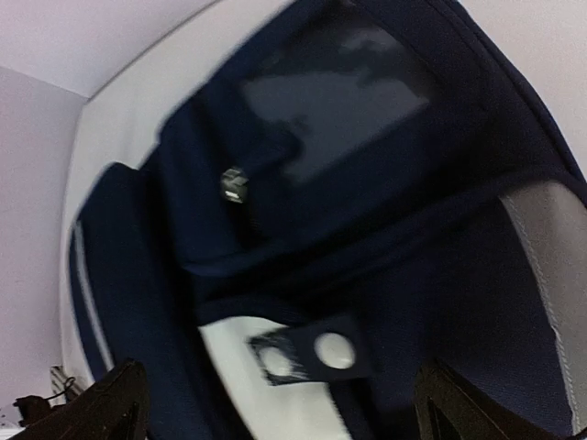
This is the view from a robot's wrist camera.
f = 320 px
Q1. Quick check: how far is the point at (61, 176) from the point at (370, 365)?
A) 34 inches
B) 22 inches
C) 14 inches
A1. A) 34 inches

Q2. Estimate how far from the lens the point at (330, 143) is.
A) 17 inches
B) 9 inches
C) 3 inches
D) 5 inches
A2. D) 5 inches

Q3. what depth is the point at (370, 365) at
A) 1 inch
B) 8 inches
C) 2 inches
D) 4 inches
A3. D) 4 inches

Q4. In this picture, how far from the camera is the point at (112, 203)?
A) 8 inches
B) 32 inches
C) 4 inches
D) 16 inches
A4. A) 8 inches

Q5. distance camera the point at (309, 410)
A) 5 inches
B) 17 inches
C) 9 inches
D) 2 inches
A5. A) 5 inches

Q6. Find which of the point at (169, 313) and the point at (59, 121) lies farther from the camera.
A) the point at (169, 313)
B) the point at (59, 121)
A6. B) the point at (59, 121)

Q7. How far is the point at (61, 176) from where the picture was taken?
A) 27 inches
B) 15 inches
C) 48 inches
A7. A) 27 inches

